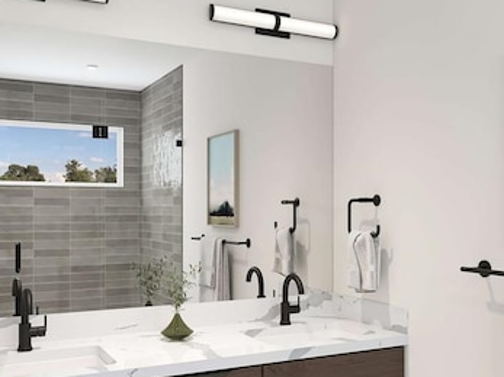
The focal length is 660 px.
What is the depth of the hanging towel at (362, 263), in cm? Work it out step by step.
Edge pixels: (364, 230), (366, 293)
Real size ~ 26.2 cm
Size in the image = sqrt((366 - 364)**2 + (293 - 230)**2) = 63 px
Distance = focal length * real size / size in the image = 660 * 26.2 / 63 = 274.5 cm
